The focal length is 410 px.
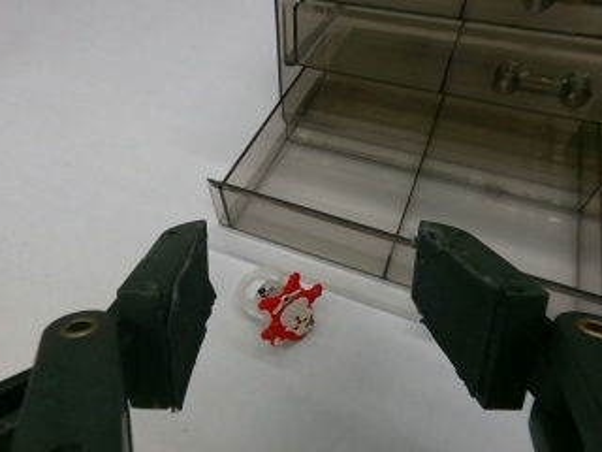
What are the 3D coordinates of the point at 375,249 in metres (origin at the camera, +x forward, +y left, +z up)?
(0.156, -0.028, -0.009)

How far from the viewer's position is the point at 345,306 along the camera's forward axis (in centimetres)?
16.4

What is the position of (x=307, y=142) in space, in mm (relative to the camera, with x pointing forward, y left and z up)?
(225, -3, 46)

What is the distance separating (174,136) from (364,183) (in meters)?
0.114

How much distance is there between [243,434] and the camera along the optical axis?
0.134m

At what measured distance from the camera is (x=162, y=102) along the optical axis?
258mm

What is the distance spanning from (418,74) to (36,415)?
0.189 m

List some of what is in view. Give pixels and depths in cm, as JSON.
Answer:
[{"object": "metal handle", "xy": [538, 85], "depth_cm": 16.8}]

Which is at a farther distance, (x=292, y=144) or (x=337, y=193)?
(x=292, y=144)

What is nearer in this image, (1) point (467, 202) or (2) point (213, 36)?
(1) point (467, 202)

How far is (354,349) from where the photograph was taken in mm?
152

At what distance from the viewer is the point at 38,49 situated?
309 millimetres

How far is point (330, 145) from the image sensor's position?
223 millimetres

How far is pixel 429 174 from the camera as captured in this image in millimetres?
209

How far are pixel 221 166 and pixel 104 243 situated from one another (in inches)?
2.80

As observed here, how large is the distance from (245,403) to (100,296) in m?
0.077

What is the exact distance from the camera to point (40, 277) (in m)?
0.173

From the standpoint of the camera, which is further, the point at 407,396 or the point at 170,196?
the point at 170,196
